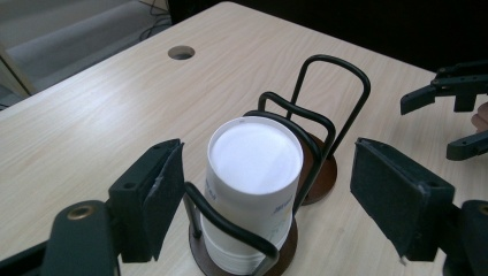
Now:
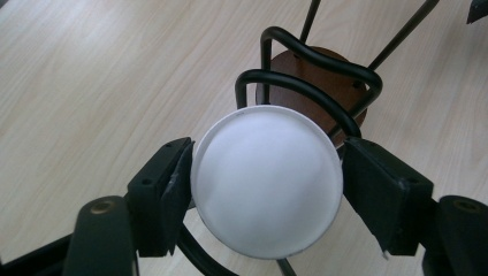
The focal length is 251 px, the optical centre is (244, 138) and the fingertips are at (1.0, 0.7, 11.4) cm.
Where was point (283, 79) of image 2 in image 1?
[274, 117]
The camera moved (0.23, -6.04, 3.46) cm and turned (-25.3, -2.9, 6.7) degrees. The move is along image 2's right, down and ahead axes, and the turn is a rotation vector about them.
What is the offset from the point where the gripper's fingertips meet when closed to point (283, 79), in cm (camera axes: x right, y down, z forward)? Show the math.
In image 1: (274, 117)
Lens distortion: small
With the camera's turn undone = (274, 117) rotated by (25.3, 2.9, -6.7) degrees = (282, -13)
Disparity in y = -13 - 79 = -92 px
Pixels from centre = -13 - 138 = -151 px
Depth = (focal length * move down - pixels from centre * move ahead) / disparity = (251 * (-6.04) - (-151) * 3.46) / (-92) = (-1516.04 - (-522.46)) / (-92) = -993.58 / (-92) = 10.8 cm
Right of the camera = (x - centre x) * depth / focal length = (283 - 244) * 10.8 / 251 = 1.7 cm
Down from the camera = (y - centre y) * depth / focal length = (79 - 138) * 10.8 / 251 = -2.5 cm
Offset = (right, down, depth) - fingertips = (1.7, -2.5, 10.8) - (1.0, 0.7, 11.4) = (0.7, -3.2, -0.6) cm
Would closing now pinch that exact spot? no
